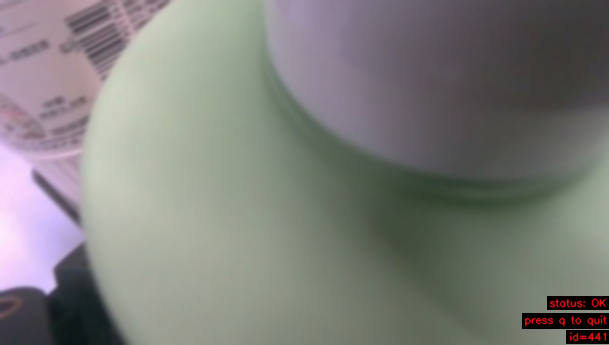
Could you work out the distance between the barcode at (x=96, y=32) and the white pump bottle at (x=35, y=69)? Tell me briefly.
About 1.8 cm apart.
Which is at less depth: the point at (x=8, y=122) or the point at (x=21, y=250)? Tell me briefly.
The point at (x=8, y=122) is nearer.
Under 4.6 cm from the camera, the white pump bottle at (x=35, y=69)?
No
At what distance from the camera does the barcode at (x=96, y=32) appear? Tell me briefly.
I'd estimate 10.5 cm.
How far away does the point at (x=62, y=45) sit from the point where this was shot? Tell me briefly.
10.1 cm, roughly.
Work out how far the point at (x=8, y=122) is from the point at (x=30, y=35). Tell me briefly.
Somewhere around 3.0 cm.
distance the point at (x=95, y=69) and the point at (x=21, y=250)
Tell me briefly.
Roughly 18.4 cm.
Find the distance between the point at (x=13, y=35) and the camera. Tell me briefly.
The point at (x=13, y=35) sits about 9.2 cm away.
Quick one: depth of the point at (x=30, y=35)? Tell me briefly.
9.5 cm or so.
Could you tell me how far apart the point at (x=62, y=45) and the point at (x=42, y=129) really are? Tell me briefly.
Somewhere around 2.8 cm.
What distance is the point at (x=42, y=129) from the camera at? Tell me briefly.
It's about 11.4 cm away.
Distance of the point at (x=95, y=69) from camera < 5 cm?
No
